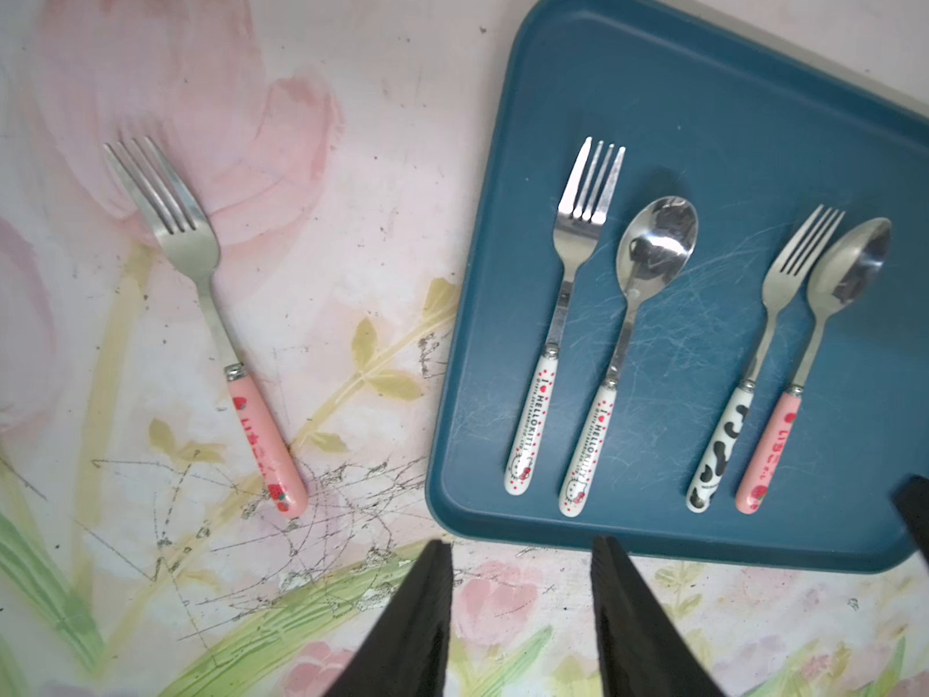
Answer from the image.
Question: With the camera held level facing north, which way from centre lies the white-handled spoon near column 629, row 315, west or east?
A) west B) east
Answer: B

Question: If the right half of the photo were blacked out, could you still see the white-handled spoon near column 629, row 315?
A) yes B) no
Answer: B

